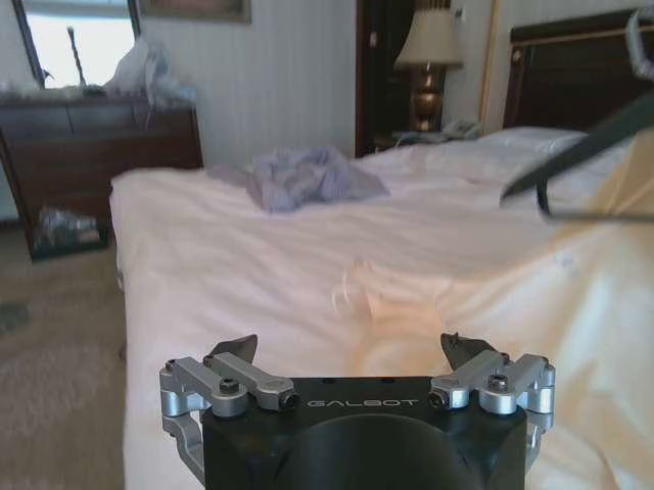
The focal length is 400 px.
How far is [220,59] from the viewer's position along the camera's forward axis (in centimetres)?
316.6

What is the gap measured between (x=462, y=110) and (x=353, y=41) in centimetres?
148.7

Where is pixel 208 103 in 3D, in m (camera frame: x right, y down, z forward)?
(-0.971, -1.186, 3.233)

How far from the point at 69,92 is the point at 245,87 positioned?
130.8 cm

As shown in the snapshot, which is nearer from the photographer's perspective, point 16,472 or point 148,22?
point 16,472

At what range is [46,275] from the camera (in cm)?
214.9

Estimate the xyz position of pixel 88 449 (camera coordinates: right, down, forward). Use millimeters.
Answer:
(-655, 541, 1083)

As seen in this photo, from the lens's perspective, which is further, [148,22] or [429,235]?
[148,22]

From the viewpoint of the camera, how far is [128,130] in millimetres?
2596

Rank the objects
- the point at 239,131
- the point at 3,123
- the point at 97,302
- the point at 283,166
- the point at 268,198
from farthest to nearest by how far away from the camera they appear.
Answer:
the point at 239,131, the point at 3,123, the point at 97,302, the point at 283,166, the point at 268,198

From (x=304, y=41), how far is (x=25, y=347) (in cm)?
302.8

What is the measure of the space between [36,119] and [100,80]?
56.4 centimetres

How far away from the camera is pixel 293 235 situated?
0.83 metres

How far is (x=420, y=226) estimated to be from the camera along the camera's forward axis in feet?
2.91

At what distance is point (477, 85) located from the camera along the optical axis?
2559 mm

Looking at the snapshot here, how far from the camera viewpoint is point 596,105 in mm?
1932

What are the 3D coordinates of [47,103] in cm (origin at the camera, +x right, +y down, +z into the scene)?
(-166.2, -86.8, 235.1)

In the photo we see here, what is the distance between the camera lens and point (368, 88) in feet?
12.09

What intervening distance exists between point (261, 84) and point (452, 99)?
5.195 feet

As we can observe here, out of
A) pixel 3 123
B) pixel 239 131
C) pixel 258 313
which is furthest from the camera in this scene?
pixel 239 131

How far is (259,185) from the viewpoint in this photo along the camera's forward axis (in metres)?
1.10

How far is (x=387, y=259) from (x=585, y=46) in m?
1.92

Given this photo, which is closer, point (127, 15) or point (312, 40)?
point (127, 15)
